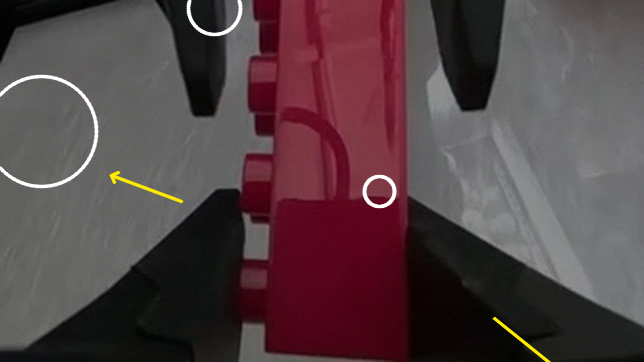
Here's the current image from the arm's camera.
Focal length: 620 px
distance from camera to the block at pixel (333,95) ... 10 cm
